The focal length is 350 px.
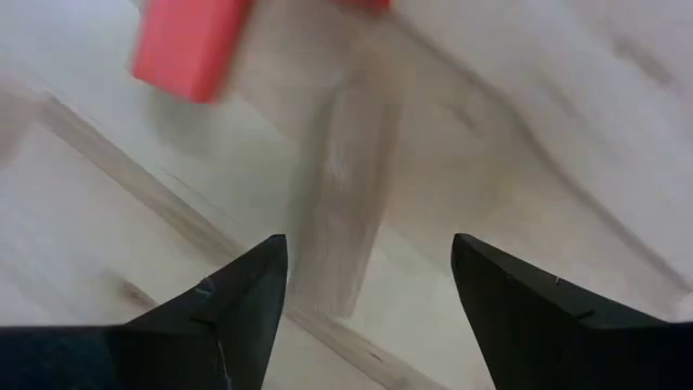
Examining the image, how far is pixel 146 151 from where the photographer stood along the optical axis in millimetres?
129

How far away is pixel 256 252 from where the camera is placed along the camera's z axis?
91 mm

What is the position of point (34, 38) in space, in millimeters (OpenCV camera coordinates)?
(-108, -54, 121)

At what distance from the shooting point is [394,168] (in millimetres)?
125

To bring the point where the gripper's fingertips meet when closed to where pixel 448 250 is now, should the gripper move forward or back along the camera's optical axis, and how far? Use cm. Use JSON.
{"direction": "forward", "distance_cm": 2.2}

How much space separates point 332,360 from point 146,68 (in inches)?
5.04

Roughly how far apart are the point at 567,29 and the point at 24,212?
0.685 feet

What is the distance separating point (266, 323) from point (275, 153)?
0.203 ft

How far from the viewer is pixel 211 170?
0.13 m

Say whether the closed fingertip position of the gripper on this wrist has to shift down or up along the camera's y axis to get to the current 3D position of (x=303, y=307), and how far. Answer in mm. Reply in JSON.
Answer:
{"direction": "down", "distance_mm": 27}

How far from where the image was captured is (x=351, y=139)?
123 mm

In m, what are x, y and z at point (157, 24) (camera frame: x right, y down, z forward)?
(-0.055, -0.050, 0.103)

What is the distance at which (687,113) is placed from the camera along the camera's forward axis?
0.372 ft

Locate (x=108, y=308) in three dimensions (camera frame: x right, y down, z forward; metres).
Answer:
(-0.100, 0.049, 0.148)

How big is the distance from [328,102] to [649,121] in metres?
0.11

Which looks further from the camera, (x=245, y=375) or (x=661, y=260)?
(x=661, y=260)

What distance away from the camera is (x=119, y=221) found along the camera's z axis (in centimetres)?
13.7

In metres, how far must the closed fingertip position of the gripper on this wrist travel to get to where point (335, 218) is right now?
0.03

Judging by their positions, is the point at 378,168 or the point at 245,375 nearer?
the point at 245,375

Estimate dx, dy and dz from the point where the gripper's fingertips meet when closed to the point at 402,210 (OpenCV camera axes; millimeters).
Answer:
(11, -12, 19)

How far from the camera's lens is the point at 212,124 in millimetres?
125

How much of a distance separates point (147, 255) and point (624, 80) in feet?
0.60

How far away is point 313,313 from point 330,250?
0.03 metres

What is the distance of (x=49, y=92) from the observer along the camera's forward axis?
0.13 metres

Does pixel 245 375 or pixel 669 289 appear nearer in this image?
pixel 245 375
